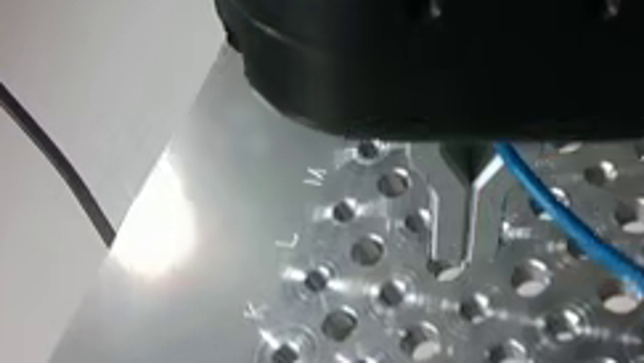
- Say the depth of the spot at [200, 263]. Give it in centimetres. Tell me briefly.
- In camera coordinates, the spot at [200, 263] has a depth of 21.1 centimetres.
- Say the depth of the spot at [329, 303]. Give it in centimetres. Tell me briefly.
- In camera coordinates, the spot at [329, 303] has a depth of 19.1 centimetres.
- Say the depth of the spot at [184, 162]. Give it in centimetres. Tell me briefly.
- In camera coordinates, the spot at [184, 162] has a depth of 23.2 centimetres.
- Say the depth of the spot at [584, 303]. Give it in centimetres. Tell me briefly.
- In camera coordinates, the spot at [584, 303] has a depth of 16.9 centimetres.
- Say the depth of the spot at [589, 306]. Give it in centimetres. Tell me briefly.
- In camera coordinates, the spot at [589, 306] has a depth of 16.8 centimetres.
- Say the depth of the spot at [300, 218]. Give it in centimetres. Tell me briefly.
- In camera coordinates, the spot at [300, 218] has a depth of 20.8 centimetres.
